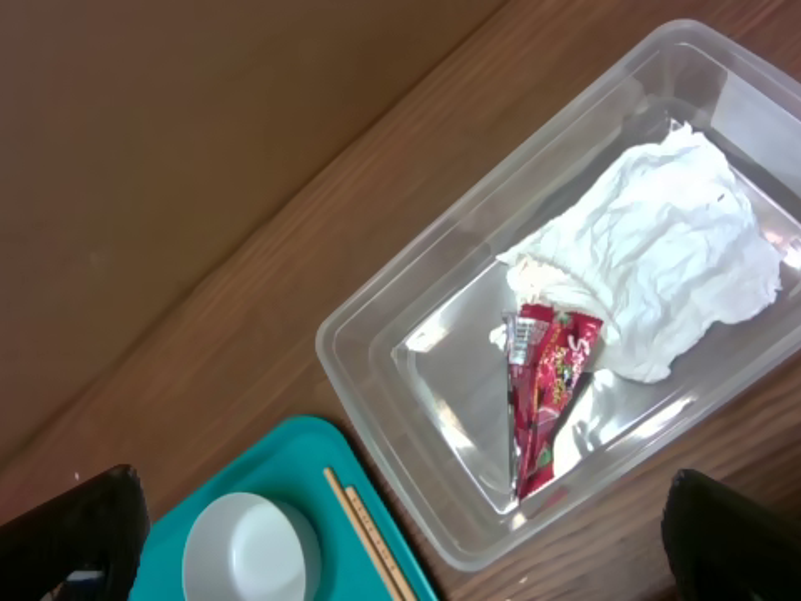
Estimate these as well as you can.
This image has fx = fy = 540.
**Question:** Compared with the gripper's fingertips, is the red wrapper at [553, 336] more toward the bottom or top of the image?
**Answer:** The red wrapper at [553, 336] is closer to the top edge than the gripper's fingertips.

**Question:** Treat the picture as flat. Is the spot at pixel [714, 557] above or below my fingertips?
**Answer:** The spot at pixel [714, 557] appears below the fingertips in the picture.

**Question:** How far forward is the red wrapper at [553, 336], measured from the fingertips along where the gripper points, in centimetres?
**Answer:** The approach depth from the fingertips to the red wrapper at [553, 336] is about 25.0 cm.

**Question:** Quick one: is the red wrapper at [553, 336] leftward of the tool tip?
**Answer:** Nope.

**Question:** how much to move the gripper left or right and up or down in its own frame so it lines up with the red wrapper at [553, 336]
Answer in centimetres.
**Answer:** To center the red wrapper at [553, 336] on the tool axis, the gripper moves 10.0 cm right and 10.4 cm down.

